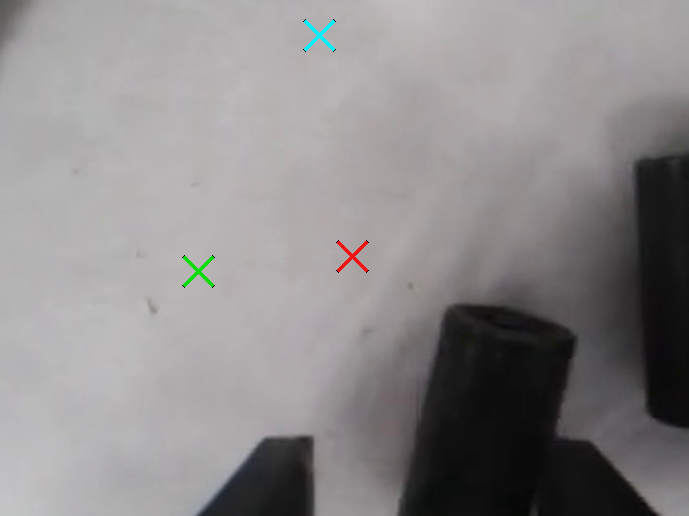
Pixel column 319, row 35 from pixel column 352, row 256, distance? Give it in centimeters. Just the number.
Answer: 3.0
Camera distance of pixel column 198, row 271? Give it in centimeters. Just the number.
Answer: 13.2
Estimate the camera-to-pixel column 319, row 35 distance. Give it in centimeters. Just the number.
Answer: 12.7
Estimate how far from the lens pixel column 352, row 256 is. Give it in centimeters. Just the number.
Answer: 12.9
